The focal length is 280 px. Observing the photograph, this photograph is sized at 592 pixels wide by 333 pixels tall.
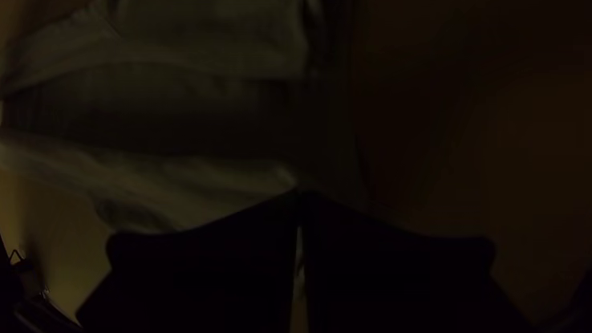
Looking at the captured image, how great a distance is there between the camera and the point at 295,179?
165 mm

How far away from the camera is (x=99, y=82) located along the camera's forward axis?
0.194 m

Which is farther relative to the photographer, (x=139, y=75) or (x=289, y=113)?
(x=139, y=75)

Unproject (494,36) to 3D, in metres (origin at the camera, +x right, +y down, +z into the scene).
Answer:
(0.148, -0.090, 0.148)

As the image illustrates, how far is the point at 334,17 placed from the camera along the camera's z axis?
163 millimetres

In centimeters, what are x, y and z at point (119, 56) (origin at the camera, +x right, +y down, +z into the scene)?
(-15.4, -8.9, 18.9)

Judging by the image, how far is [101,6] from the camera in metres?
0.186

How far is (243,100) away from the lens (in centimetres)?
16.3

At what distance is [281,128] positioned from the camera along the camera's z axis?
0.533ft

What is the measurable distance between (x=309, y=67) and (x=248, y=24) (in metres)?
0.046

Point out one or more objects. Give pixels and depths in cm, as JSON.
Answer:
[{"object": "t-shirt", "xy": [181, 179], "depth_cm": 17.8}]

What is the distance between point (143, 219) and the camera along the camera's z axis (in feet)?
0.672

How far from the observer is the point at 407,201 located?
0.618ft

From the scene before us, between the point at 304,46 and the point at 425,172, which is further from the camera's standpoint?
the point at 425,172

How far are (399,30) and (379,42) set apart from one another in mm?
17

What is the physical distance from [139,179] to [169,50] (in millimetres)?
100

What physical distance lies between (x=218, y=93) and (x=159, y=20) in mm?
99

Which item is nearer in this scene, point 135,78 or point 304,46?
point 304,46
